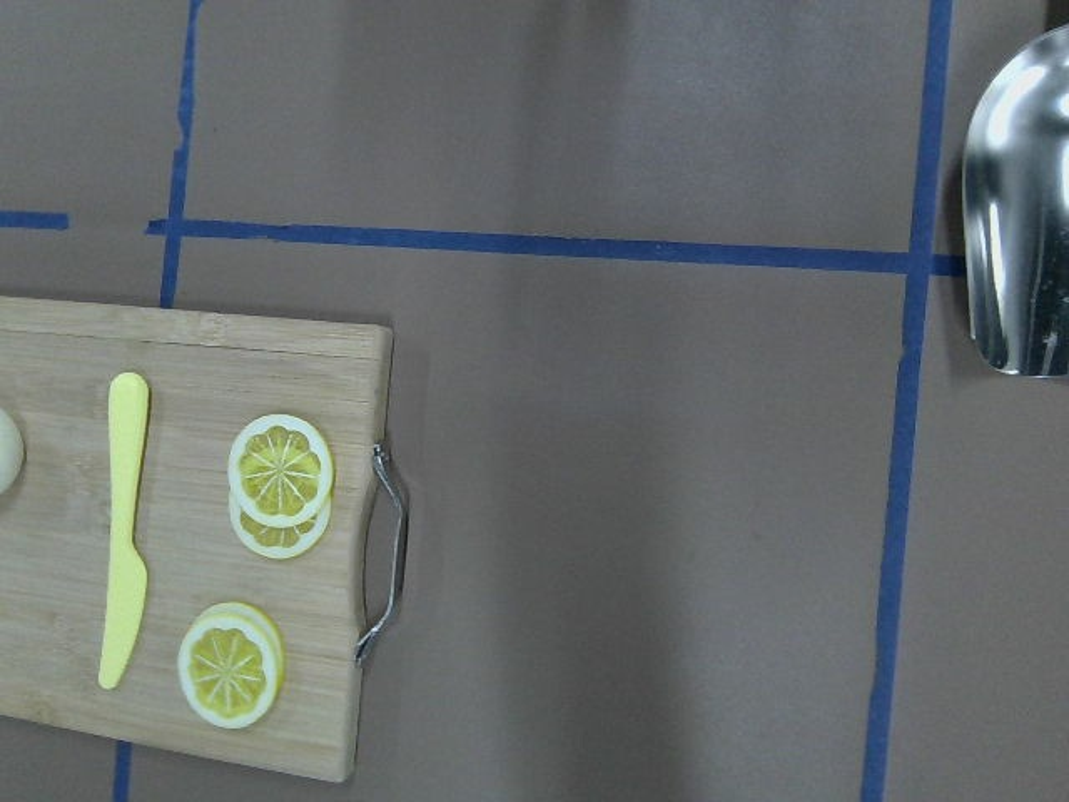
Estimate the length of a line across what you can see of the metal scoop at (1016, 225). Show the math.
Physical span ~ 13.9 cm
Endpoints: (1016, 55), (1016, 373)
Span in the image = 373 - 55 = 318 px
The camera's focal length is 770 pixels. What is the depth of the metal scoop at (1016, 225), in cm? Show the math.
Depth = focal length * physical span / span in the image = 770 * 13.9 / 318 = 33.7 cm
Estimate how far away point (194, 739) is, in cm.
41.8
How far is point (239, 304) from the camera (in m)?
0.438
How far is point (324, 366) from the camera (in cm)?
40.9
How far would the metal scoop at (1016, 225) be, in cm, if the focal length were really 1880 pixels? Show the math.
Depth = focal length * physical span / span in the image = 1880 * 13.9 / 318 = 82.2 cm
